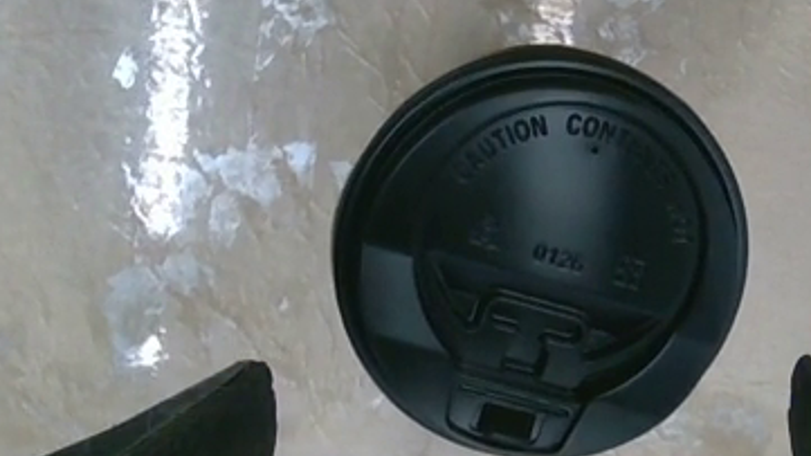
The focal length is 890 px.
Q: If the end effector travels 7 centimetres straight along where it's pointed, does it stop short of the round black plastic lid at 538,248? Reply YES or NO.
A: NO
